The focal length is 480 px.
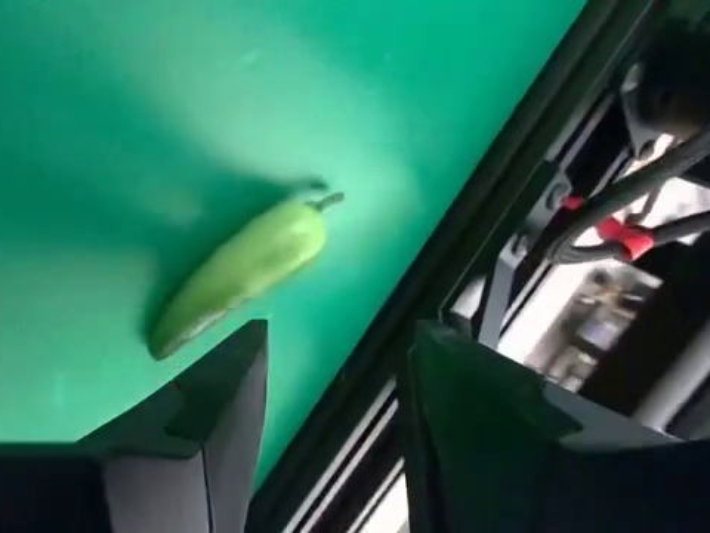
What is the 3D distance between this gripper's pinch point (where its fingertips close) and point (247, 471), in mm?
37

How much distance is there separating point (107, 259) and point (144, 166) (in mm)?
22

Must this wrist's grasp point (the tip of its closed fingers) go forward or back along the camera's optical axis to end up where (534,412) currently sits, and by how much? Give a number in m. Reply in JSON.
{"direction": "back", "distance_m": 0.040}

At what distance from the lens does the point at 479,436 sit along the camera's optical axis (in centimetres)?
8.3

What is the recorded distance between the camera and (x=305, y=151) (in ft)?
0.384

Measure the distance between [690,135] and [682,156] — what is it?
19mm

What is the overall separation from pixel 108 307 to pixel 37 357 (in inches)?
0.72

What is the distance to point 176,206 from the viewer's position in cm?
10.2

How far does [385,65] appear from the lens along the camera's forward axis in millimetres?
120

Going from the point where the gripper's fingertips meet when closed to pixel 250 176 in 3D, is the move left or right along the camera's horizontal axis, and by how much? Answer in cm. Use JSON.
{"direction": "left", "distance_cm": 2.4}

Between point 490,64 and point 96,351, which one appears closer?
point 96,351

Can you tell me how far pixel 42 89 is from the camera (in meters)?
0.075

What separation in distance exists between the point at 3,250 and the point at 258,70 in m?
0.061

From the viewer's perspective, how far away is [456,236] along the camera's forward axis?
0.582 feet

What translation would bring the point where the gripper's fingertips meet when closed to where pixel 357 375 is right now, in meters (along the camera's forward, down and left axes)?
(0.076, 0.024, -0.001)

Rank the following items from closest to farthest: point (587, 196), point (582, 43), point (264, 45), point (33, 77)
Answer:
point (33, 77), point (264, 45), point (582, 43), point (587, 196)

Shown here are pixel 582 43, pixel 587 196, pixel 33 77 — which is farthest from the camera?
pixel 587 196

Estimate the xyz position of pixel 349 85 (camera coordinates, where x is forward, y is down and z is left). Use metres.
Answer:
(0.116, -0.043, 0.001)

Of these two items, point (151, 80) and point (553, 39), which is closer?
point (151, 80)

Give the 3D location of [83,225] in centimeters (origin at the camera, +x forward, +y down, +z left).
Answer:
(9.1, -0.8, 5.4)

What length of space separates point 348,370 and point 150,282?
96 mm

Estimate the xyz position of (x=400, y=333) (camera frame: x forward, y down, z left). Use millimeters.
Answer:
(183, 25, -16)

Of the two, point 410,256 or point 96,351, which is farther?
point 410,256

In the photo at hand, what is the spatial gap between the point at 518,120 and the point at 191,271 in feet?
0.401

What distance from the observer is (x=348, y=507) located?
22.6 cm

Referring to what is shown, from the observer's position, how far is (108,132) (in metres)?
0.085

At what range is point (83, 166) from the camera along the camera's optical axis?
85mm
